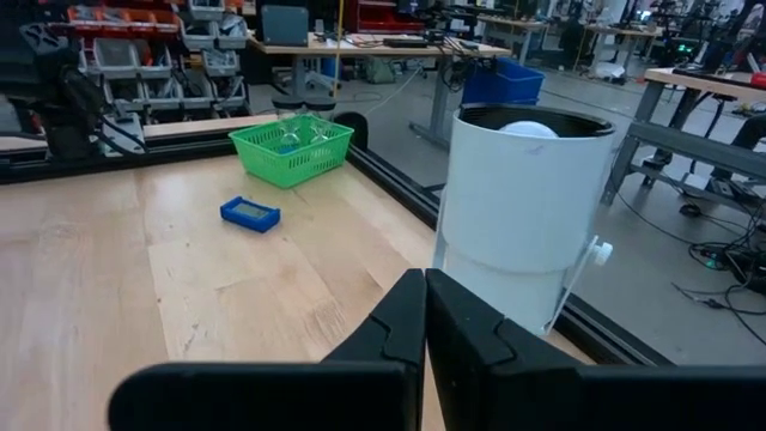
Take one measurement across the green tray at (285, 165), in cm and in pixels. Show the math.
Real size ~ 15.9 cm
Edge pixels: (243, 164), (350, 137)
Size in the image = sqrt((350 - 243)**2 + (164 - 137)**2) = 110 px
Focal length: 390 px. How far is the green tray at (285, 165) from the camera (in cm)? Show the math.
Distance = focal length * real size / size in the image = 390 * 15.9 / 110 = 56.4 cm
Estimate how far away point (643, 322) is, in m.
1.55
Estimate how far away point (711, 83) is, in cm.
165.3
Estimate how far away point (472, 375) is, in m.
0.06
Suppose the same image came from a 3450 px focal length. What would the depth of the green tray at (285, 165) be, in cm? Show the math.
Distance = focal length * real size / size in the image = 3450 * 15.9 / 110 = 498.7 cm
